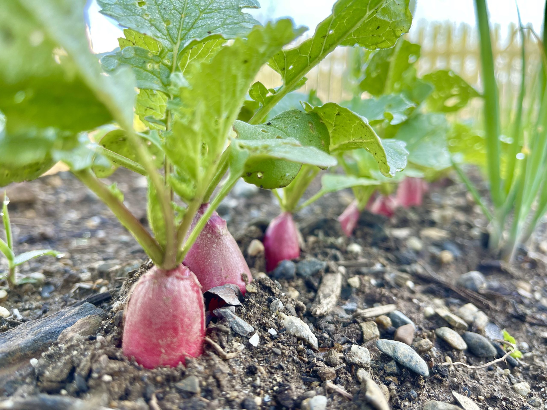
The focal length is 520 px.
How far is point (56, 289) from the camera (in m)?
0.233
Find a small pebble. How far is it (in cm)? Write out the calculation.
Pixel: (451, 338)
Edge pixels: (437, 328), (466, 348)
Size in pixels = sqrt((466 - 437)^2 + (348 - 328)^2) = 35 px
Physical size ≈ 1.5 cm
Distance from the camera = focal length * physical size / size in pixels = 520 * 1.5 / 35 = 22.3 cm
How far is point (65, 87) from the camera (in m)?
0.138
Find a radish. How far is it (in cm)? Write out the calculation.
Pixel: (164, 318)
Edge pixels: (152, 367), (180, 264)
Size in pixels = sqrt((180 - 152)^2 + (367 - 264)^2) = 107 px
Physical size ≈ 3.5 cm
Distance from the camera = focal length * physical size / size in pixels = 520 * 3.5 / 107 = 17.0 cm
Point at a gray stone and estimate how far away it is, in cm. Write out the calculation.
Pixel: (403, 355)
Edge pixels: (377, 340), (429, 372)
Size in pixels = sqrt((429 - 377)^2 + (372 - 340)^2) = 61 px
Physical size ≈ 2.3 cm
Distance from the camera = focal length * physical size / size in pixels = 520 * 2.3 / 61 = 19.6 cm
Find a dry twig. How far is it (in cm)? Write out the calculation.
Pixel: (485, 363)
Edge pixels: (439, 365), (515, 347)
Size in pixels = sqrt((515 - 439)^2 + (365 - 347)^2) = 78 px
Physical size ≈ 3.3 cm
Distance from the camera = focal length * physical size / size in pixels = 520 * 3.3 / 78 = 22.0 cm
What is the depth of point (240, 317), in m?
0.190
